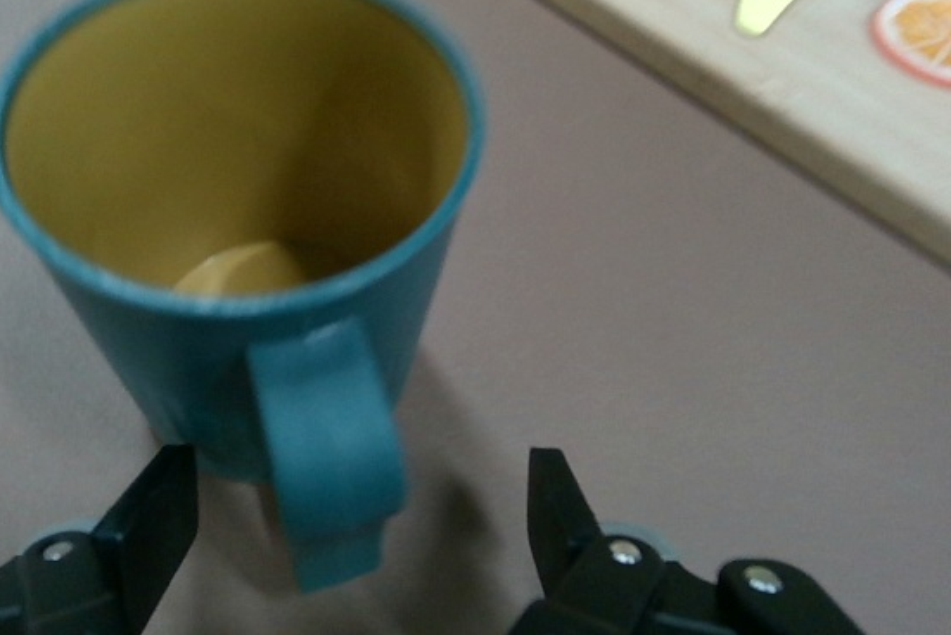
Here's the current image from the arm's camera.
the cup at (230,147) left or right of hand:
left
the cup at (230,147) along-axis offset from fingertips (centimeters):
1
